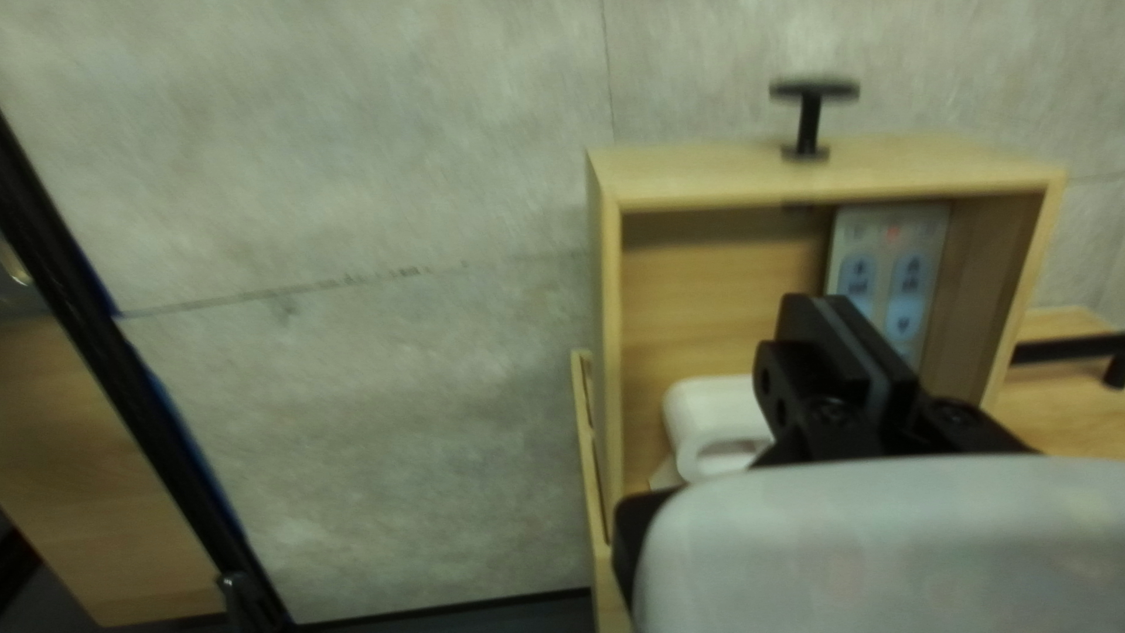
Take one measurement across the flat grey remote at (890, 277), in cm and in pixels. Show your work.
True size ≈ 4.9 cm
Edges: (827, 265), (934, 286)
Size in the image = sqrt((934 - 827)^2 + (286 - 265)^2) = 109 px
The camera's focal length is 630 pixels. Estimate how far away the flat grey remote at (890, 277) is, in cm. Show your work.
Distance = focal length * true size / size in the image = 630 * 4.9 / 109 = 28.3 cm
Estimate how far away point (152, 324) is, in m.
0.379
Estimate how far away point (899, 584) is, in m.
0.066
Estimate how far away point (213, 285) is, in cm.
36.9
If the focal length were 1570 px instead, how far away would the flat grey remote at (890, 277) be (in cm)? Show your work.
Distance = focal length * true size / size in the image = 1570 * 4.9 / 109 = 70.6 cm
